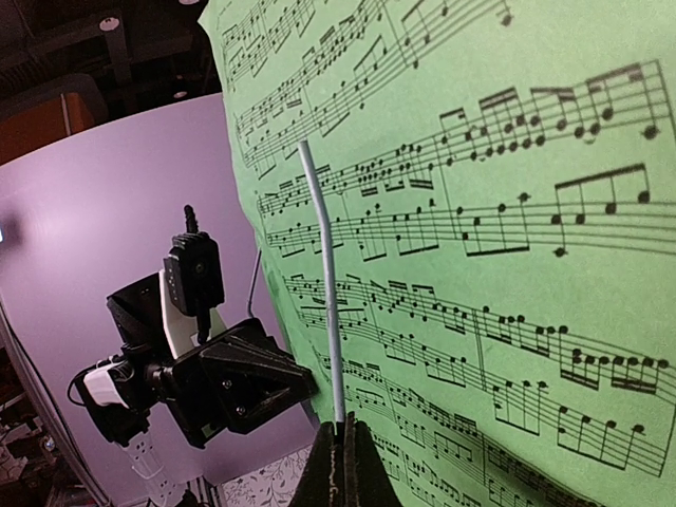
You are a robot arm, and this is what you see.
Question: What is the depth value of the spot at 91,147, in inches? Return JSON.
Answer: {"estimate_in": 26}

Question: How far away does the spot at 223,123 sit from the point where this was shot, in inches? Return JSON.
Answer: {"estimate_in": 32}

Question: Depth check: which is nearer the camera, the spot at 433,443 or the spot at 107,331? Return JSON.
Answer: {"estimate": "spot at 433,443"}

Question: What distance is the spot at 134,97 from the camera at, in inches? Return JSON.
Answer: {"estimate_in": 111}

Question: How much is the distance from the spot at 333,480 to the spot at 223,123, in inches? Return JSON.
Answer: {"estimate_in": 34}

